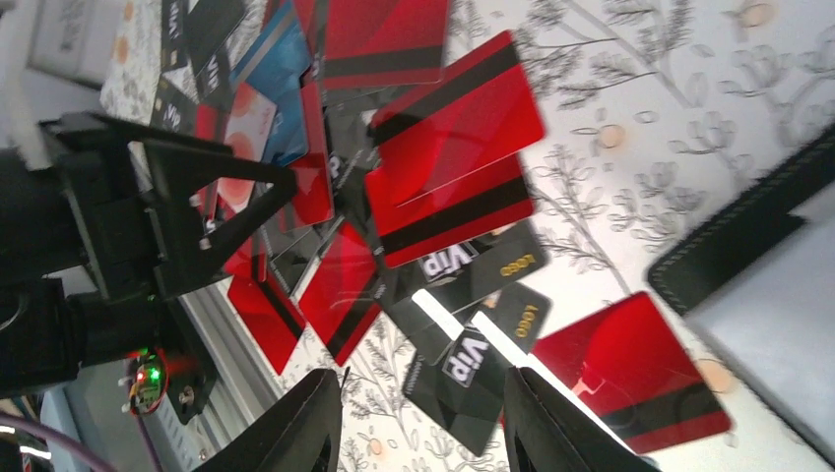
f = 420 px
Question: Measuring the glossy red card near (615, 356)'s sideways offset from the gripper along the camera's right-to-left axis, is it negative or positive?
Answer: Negative

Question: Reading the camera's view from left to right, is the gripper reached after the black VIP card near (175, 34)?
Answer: Yes

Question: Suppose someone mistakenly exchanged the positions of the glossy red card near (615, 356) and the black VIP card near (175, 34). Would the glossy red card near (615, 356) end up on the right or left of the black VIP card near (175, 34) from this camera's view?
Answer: Left

